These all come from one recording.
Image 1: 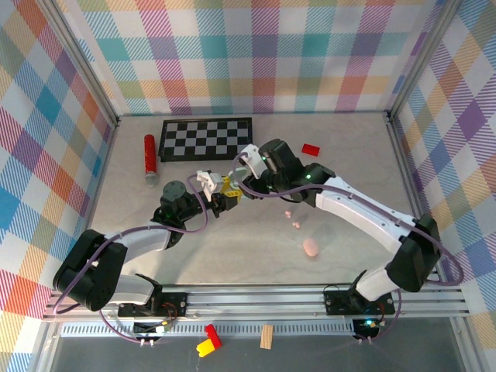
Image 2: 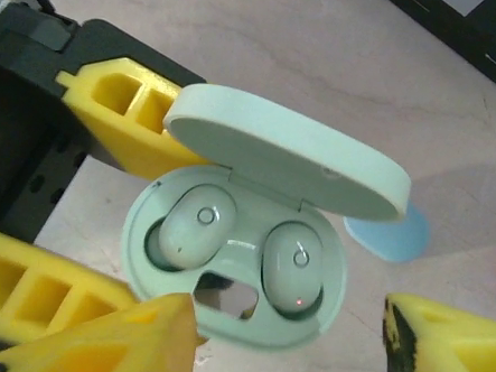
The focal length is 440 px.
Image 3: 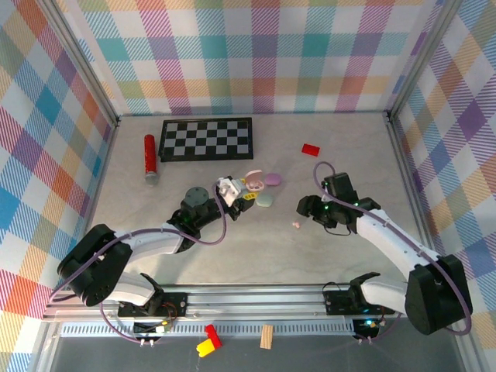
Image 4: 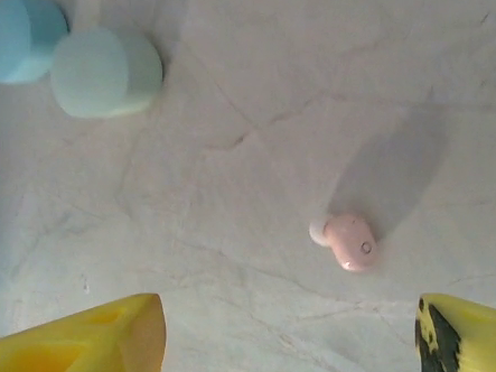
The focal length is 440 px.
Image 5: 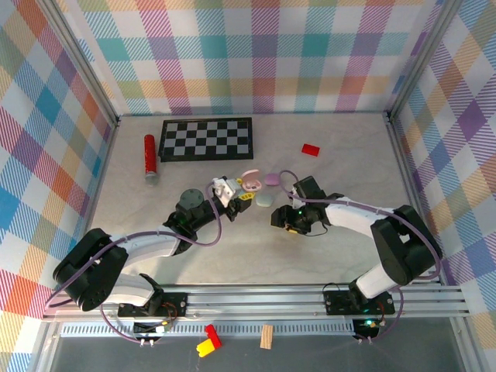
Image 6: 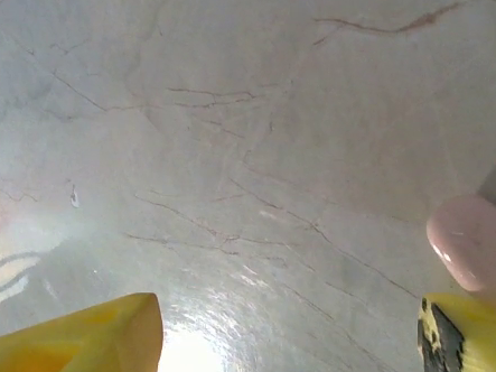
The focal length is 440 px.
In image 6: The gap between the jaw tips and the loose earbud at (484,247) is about 42 mm.
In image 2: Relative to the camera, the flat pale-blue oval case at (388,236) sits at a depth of 291 mm.
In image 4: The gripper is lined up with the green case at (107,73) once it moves 80 mm to the left and 17 mm up.
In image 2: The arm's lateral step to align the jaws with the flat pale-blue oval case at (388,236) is 68 mm to the right.
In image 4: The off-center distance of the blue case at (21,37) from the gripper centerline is 138 mm to the left.
